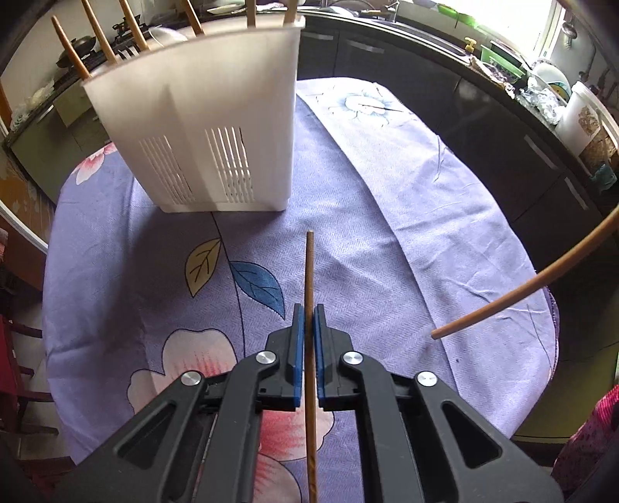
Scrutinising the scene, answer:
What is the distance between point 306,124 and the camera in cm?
27.6

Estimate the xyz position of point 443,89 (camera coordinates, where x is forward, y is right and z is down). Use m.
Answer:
(0.471, 0.387, -0.466)

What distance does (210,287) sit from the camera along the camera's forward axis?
180mm

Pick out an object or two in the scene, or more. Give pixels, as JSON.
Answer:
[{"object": "chopstick", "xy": [310, 271]}]

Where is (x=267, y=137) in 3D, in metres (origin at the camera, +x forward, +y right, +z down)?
(0.134, -0.025, -0.072)

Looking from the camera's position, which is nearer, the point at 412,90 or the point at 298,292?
the point at 298,292

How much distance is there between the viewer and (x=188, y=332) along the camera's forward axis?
0.532 ft

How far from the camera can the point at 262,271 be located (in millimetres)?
189

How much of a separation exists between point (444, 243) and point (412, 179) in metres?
0.084

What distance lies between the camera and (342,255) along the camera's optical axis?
19.7 cm

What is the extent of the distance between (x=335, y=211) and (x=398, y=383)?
0.168 metres

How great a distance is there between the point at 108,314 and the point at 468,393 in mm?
335

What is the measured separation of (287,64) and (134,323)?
218 millimetres

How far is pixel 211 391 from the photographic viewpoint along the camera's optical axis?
67mm

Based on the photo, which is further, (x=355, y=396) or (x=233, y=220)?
(x=233, y=220)

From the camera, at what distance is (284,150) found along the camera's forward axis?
0.147 metres

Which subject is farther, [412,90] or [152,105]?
[412,90]

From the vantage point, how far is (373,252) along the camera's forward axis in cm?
20.1
